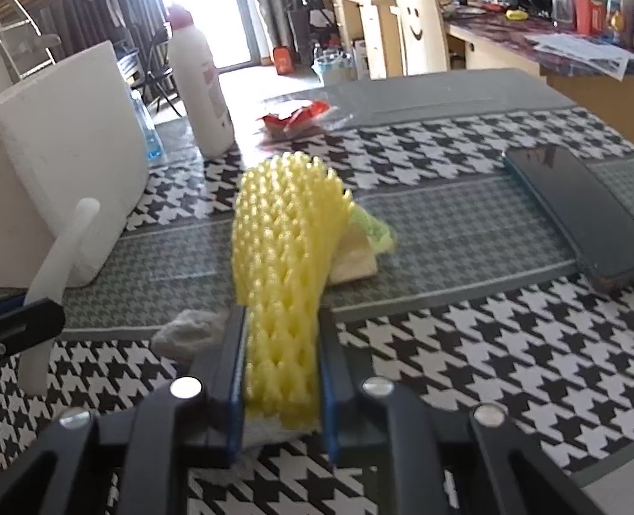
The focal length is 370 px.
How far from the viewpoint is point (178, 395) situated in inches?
2.96

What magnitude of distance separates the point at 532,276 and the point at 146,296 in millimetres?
261

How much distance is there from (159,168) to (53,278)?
280mm

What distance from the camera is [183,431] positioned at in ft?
0.226

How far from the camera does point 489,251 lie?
0.228 meters

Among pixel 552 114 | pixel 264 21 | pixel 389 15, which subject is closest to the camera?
pixel 552 114

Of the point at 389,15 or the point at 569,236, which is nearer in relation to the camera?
the point at 569,236

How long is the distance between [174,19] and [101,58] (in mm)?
86

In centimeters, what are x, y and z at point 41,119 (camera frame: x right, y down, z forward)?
(-19.4, -9.4, 19.5)

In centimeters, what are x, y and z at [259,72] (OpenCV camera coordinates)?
(-53.8, -181.4, 329.3)

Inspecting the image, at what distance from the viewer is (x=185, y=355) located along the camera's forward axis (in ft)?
0.601

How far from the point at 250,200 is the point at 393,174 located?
0.194 meters

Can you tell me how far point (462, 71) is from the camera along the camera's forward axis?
49.0cm

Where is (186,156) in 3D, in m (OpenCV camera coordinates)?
(-0.152, -0.117, 0.401)

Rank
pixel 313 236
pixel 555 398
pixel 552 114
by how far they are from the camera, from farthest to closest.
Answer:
pixel 552 114 → pixel 555 398 → pixel 313 236

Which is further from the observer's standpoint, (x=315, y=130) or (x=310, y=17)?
(x=310, y=17)

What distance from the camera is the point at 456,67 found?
927 millimetres

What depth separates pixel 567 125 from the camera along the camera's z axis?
338mm

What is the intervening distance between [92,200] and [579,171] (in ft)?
1.180

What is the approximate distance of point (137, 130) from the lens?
0.334 metres

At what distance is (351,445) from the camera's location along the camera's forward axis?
7.1cm

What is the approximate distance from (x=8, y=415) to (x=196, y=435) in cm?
22.3

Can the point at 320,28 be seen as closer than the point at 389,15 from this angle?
No
